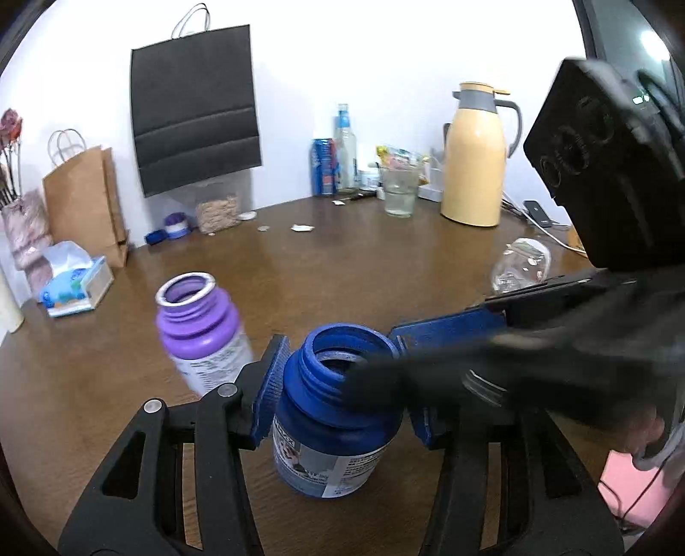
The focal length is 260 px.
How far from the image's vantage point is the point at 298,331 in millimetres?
259

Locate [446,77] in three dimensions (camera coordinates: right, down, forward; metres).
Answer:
(0.412, -0.763, 0.766)

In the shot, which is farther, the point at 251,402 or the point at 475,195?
the point at 475,195

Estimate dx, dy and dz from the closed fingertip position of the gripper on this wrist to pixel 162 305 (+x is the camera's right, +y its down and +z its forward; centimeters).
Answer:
(-11.2, -1.4, 0.7)

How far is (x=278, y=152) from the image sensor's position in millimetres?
620

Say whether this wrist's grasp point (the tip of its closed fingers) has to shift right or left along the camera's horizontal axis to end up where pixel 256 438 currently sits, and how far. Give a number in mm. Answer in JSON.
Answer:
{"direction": "left", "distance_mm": 25}

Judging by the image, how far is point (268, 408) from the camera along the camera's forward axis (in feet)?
0.259

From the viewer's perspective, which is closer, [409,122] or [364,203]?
[364,203]

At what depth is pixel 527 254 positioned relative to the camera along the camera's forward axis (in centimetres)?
26.0

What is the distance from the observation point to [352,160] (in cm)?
70.0

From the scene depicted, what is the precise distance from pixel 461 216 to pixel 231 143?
0.486 meters

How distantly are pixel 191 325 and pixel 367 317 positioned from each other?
0.180 metres

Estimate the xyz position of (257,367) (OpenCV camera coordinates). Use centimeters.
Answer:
(-3.1, 3.6, 9.1)

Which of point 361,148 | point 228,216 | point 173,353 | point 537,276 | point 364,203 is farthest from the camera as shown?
point 361,148

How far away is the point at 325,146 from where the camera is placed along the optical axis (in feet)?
2.102

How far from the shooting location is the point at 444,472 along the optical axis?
49 mm

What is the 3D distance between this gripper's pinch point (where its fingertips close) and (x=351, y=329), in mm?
15

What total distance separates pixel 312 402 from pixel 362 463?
0.039 metres

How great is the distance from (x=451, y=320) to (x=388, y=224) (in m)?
0.405

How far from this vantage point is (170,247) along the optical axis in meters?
0.466

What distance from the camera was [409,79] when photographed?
2.295 ft

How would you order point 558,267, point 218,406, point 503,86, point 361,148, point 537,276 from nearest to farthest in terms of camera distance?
point 218,406
point 537,276
point 558,267
point 361,148
point 503,86

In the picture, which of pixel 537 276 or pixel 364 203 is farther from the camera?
pixel 364 203

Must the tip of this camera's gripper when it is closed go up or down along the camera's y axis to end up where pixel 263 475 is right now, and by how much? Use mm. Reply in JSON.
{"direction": "down", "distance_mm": 100}

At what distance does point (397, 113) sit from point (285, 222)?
552 millimetres

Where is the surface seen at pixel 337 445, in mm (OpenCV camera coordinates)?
(-1, 63, 81)

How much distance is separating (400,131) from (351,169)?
255 mm
